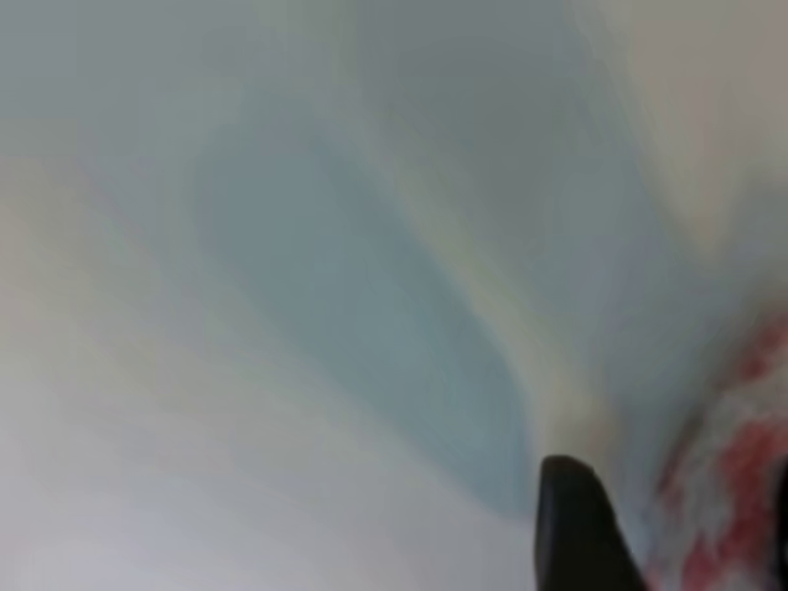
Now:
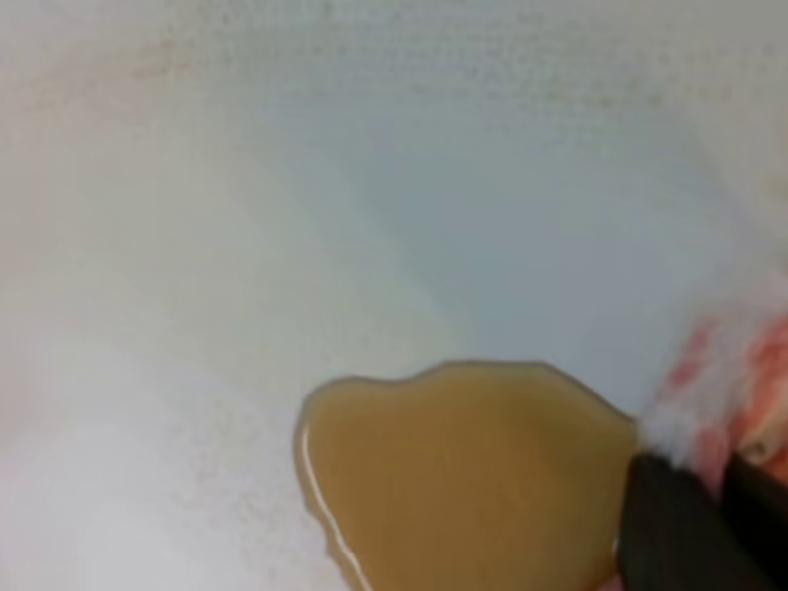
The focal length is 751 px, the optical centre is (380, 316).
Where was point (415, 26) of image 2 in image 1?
out of view
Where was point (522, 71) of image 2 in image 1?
out of view
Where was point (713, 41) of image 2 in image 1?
out of view
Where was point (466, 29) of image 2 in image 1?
out of view
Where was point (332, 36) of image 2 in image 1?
out of view
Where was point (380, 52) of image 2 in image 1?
out of view
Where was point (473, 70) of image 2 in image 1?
out of view
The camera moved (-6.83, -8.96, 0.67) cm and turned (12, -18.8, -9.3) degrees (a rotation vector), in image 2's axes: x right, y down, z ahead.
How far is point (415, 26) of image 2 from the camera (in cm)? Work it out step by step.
In image 1: out of view, so can't triangulate
Depth by eye ≈ 14.2 cm
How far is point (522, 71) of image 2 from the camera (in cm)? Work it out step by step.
In image 1: out of view, so can't triangulate
Depth by eye ≈ 13.8 cm
